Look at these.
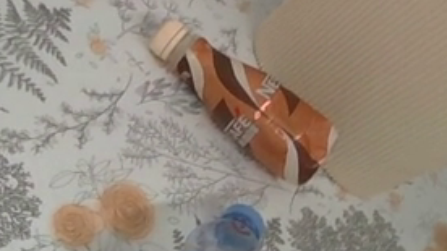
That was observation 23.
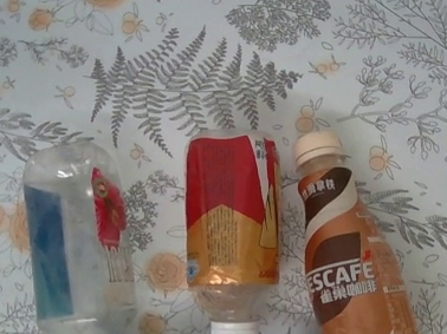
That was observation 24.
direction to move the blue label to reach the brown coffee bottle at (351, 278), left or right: right
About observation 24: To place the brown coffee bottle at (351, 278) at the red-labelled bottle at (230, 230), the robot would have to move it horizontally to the left in the image.
